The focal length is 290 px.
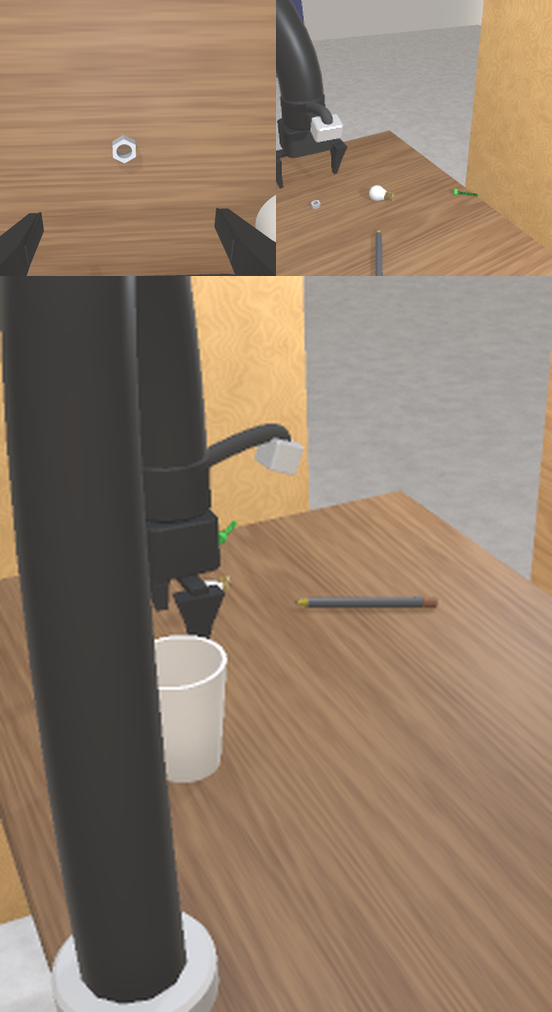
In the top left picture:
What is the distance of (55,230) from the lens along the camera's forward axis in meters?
0.188

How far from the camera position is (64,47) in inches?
5.76

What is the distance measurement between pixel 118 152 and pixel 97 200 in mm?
36

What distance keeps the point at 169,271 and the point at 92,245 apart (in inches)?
2.35

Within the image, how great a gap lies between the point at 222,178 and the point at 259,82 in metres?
0.061

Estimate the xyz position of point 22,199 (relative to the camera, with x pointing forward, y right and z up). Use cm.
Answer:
(17.7, -7.1, -3.7)

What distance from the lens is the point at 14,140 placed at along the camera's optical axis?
163mm

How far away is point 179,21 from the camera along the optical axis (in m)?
0.146

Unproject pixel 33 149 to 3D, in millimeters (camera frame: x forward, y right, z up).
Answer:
(166, -59, -6)

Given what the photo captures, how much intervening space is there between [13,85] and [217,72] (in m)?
0.108

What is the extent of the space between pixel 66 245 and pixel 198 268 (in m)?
0.094

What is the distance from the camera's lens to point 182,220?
7.61 inches

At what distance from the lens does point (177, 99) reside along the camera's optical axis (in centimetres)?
16.2

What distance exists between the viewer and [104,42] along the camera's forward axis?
0.147m

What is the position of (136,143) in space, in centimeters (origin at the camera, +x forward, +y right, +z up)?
(17.0, -0.1, -0.3)

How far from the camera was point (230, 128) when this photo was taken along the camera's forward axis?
0.171 metres

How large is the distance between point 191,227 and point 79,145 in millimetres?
93

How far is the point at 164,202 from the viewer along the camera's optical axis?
187mm
